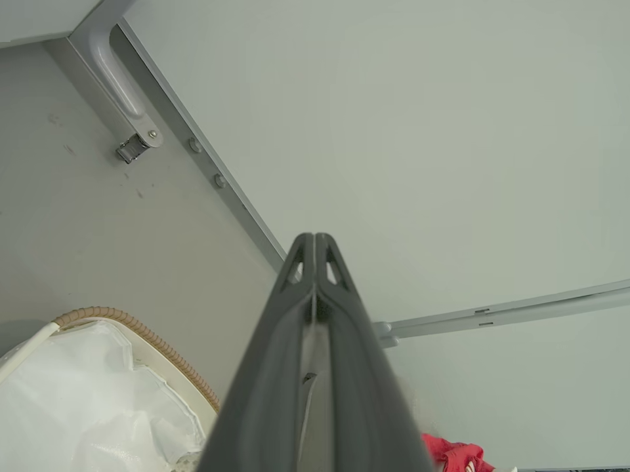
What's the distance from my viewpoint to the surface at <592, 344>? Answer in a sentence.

The distance from the camera to the surface at <592, 344> comes out to 0.827 meters.

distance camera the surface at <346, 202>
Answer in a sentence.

Seen from the camera, the surface at <346, 202> lies at a depth of 0.700 meters.

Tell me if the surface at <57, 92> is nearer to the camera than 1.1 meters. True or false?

True.

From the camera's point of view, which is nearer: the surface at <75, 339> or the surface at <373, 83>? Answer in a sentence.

The surface at <75, 339> and the surface at <373, 83> differ in depth, and the closer of them is the surface at <75, 339>.

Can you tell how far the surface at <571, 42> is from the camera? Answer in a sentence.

The z-distance from the camera to the surface at <571, 42> is 0.449 meters.

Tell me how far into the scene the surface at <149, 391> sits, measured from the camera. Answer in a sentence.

The surface at <149, 391> has a depth from the camera of 0.418 meters.

